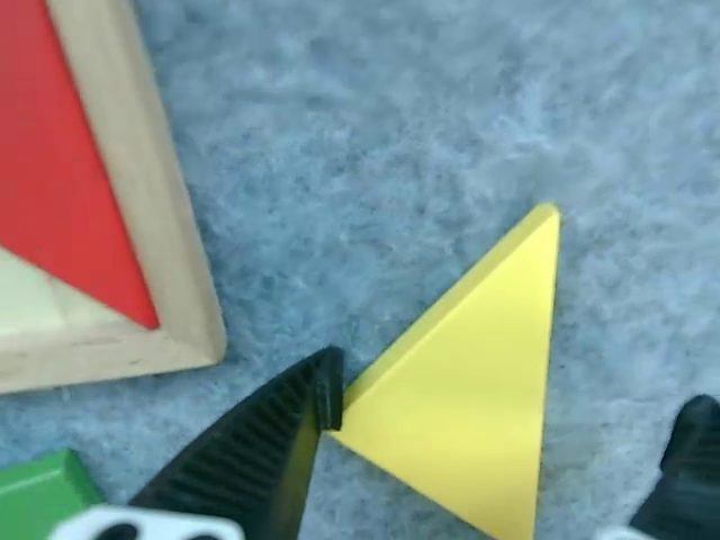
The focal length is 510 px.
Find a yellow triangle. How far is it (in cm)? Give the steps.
Location: (443, 413)
Endpoints: (378, 359), (546, 374)
Size in the image = √((546 − 378)² + (374 − 359)²) = 169 px
Real size ≈ 3.5 cm
Distance = focal length × real size / size in the image = 510 × 3.5 / 169 = 10.6 cm
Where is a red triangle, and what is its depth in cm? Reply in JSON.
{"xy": [61, 219], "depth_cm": 8.9}
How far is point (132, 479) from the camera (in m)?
0.13
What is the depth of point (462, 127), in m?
0.09
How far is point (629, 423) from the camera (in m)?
0.12
